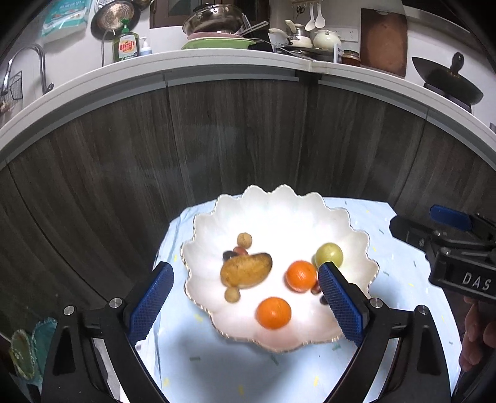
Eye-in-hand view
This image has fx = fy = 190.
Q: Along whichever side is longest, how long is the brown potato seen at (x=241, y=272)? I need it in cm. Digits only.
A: 7.1
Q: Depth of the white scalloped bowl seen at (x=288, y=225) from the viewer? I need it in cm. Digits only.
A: 35.3
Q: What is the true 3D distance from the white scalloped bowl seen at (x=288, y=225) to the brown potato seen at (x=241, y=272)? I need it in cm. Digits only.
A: 14.9
